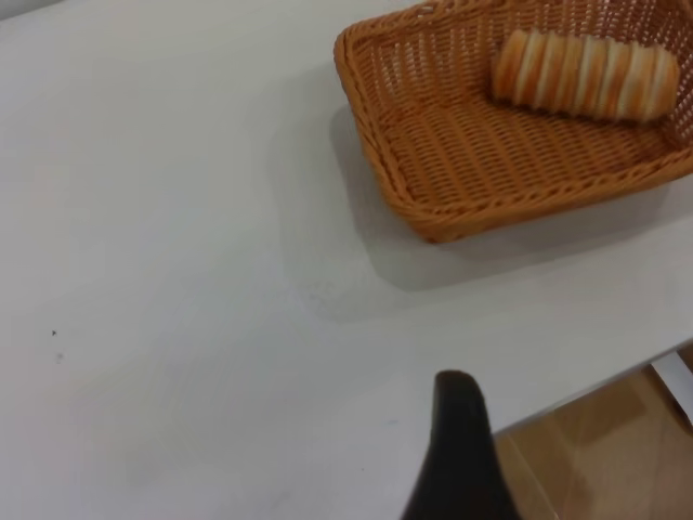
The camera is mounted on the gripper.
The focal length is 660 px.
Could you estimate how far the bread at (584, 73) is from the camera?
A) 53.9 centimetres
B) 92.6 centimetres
A
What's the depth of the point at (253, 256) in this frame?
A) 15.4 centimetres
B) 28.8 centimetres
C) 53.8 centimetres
C
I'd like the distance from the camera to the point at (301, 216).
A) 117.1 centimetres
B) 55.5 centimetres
B
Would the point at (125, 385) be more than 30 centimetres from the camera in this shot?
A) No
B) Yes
B
